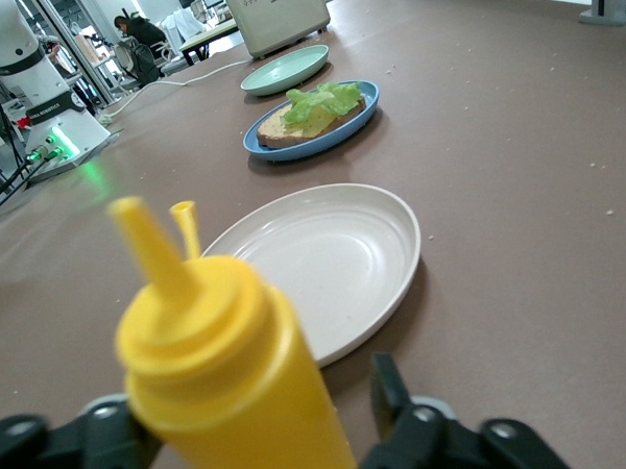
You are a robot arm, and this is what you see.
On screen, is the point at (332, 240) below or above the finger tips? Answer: Above.
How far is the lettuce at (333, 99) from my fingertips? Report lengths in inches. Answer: Around 17 inches.
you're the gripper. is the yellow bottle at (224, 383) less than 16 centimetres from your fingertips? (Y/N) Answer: Y.
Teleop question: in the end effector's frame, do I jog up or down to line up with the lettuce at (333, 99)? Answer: Up.
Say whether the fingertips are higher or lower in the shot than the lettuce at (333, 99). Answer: Lower.
